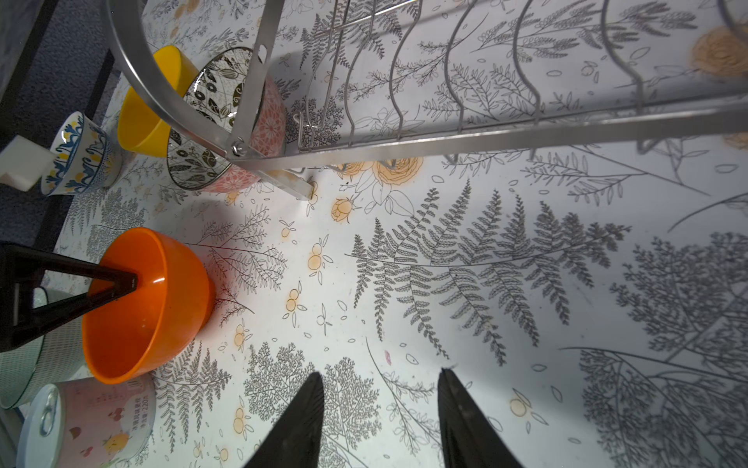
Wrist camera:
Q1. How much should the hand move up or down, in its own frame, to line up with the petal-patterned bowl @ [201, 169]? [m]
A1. 0.032 metres up

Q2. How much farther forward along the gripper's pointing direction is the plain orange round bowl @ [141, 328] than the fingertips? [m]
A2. approximately 0.119 metres

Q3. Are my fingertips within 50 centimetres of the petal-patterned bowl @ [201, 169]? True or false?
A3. true

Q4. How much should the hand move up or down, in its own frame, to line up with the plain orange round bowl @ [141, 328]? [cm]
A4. 9.5 centimetres down

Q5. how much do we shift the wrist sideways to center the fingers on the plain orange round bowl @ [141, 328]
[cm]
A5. 22.4 centimetres left

